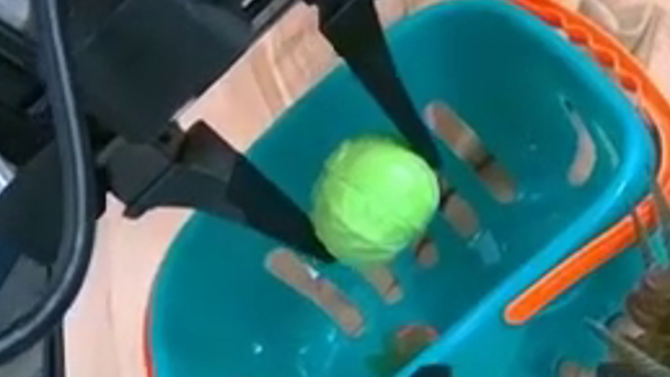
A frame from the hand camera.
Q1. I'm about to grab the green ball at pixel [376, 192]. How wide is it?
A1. 4.0 centimeters

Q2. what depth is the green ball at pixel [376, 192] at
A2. 29.4 centimeters

